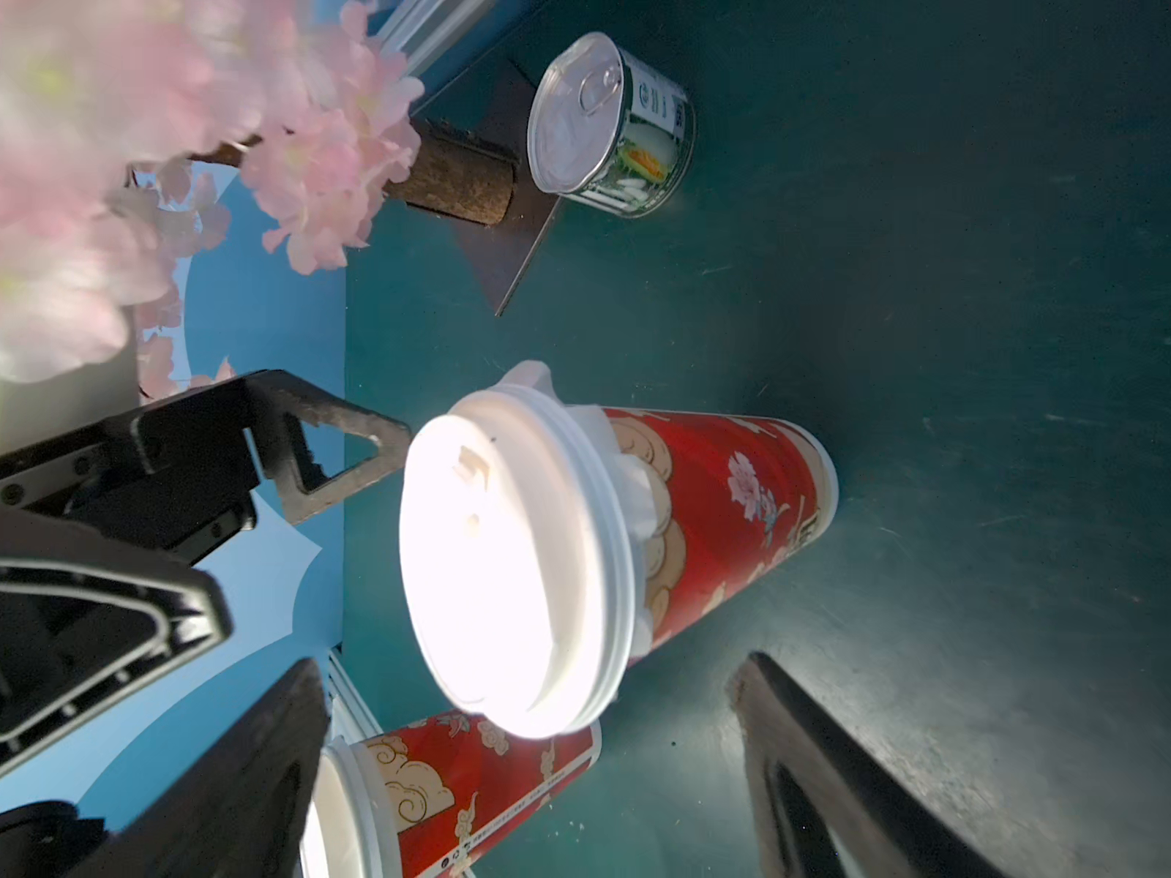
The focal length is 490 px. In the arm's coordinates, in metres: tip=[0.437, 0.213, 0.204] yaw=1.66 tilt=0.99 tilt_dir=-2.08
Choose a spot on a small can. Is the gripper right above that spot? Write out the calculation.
Small can: at (609, 117)
Going straight down, the gripper lands at: (623, 659)
Error right in the image ~ -0.091 m
Error up in the image ~ 0.202 m
Image right, in the arm's axes = (cos(yaw), sin(yaw)) = (cos(1.66), sin(1.66)) = (-0.089, 0.996)
Image up, in the arm's axes = (-sin(yaw), cos(yaw)) = (-0.996, -0.089)
Move = error right * image right + error up * image up = -0.091 * (-0.089, 0.996) + 0.202 * (-0.996, -0.089) = (-0.193, -0.109) m
Goal = tip + move = (0.437, 0.213) + (-0.193, -0.109) = (0.244, 0.104) m
Length of the move = sqrt((-0.193)**2 + (-0.109)**2) = 0.222 m
Lined up (within 0.02 m)? 0.222 >= 0.02, so no
